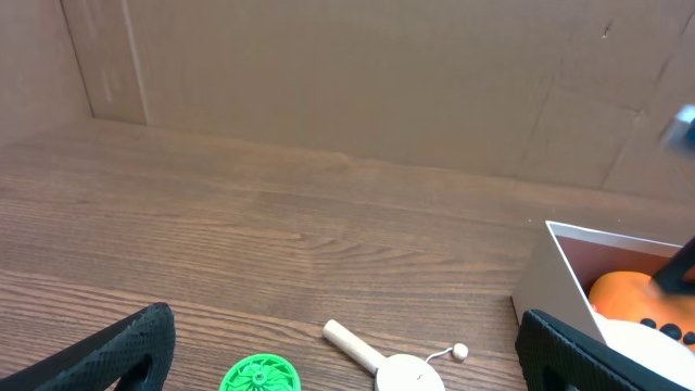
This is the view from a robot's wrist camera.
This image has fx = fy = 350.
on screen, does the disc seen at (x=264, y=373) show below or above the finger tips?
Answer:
below
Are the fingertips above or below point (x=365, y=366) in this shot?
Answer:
above
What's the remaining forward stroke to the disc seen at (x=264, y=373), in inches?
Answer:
3.4 in
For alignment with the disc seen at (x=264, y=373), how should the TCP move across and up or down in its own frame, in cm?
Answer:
left 5.5 cm, down 13.5 cm
